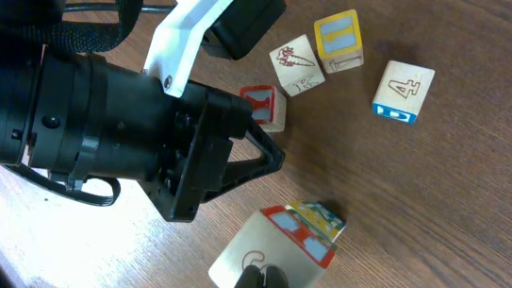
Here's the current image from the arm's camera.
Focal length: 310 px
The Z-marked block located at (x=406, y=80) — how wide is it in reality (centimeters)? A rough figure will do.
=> 3 centimeters wide.
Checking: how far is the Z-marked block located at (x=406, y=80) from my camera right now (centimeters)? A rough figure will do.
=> About 20 centimeters from the camera.
